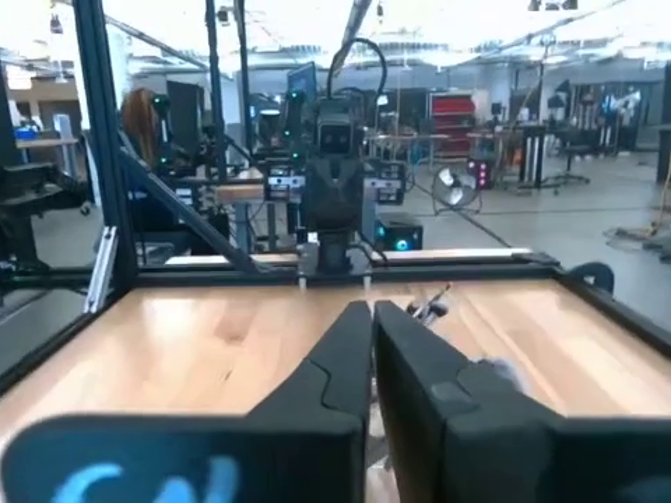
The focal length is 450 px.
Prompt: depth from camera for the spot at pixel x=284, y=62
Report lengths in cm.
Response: The spot at pixel x=284, y=62 sits about 349 centimetres away.

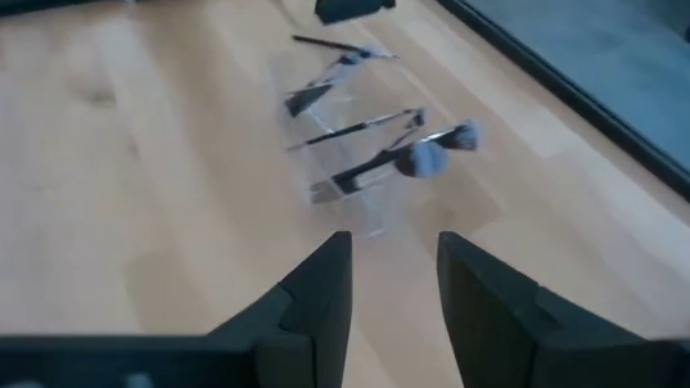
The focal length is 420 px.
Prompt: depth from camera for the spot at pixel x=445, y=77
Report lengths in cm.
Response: The spot at pixel x=445, y=77 sits about 54 centimetres away.

